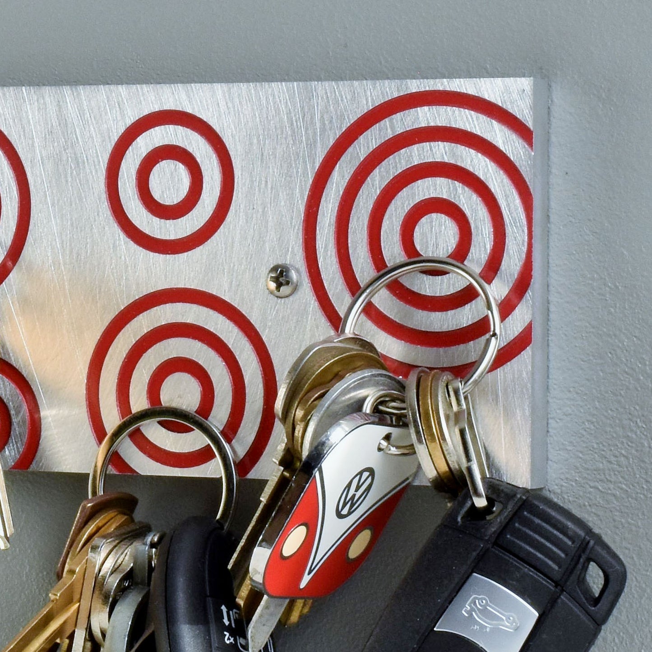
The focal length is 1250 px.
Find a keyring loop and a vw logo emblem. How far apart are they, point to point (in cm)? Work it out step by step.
Keyring loop: at (433, 266), depth ≈ 24.9 cm
Vw logo emblem: at (354, 492), depth ≈ 23.4 cm
Gap in the image plane ≈ 4.6 cm
Depth gap = 24.9 - 23.4 = 1.5 cm
Distance = √(gap in the image plane² + depth gap²) = √(4.6² + 1.5²) = 4.8 cm
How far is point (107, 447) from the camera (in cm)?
26.5
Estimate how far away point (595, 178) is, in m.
0.252
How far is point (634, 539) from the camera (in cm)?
24.9
